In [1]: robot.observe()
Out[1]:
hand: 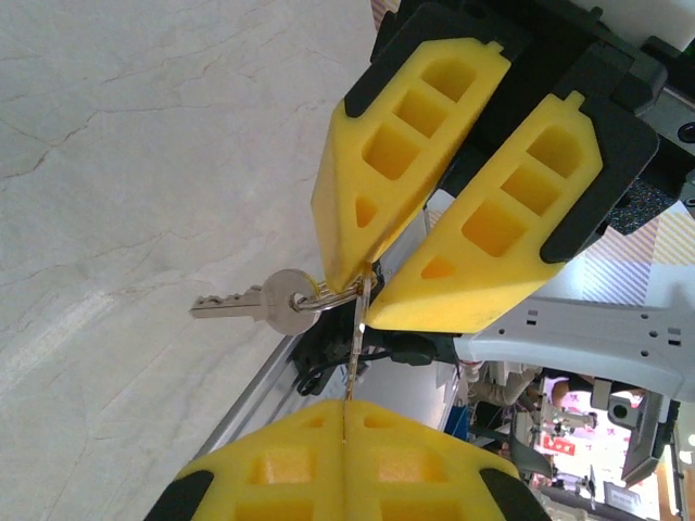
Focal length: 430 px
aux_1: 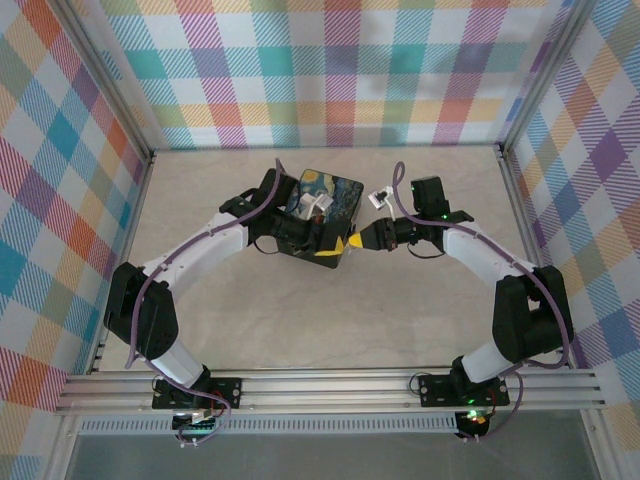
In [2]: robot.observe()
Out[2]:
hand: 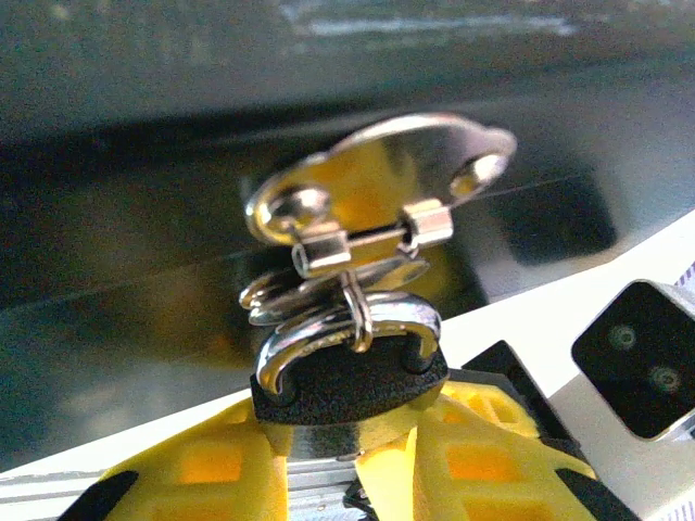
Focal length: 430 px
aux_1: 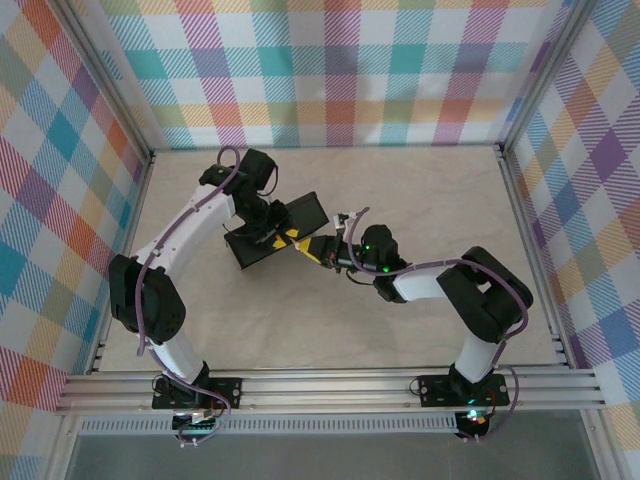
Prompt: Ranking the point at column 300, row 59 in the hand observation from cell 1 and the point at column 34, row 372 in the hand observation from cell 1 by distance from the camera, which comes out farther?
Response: the point at column 300, row 59 in the hand observation from cell 1

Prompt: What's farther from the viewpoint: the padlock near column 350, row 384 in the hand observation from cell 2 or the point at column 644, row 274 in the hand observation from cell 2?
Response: the point at column 644, row 274 in the hand observation from cell 2

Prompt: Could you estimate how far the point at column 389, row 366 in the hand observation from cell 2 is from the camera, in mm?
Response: 76 millimeters

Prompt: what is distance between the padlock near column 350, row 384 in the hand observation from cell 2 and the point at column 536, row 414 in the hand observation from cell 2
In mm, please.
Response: 119 millimeters

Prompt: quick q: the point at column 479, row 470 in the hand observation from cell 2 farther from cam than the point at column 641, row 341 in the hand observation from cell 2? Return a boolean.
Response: false

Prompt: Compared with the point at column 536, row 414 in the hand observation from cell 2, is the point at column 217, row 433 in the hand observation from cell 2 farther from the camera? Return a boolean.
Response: false

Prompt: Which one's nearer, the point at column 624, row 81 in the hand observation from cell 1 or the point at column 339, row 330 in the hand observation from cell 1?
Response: the point at column 624, row 81 in the hand observation from cell 1

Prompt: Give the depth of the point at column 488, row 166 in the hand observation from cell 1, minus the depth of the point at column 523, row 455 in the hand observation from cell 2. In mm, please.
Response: 24 millimeters

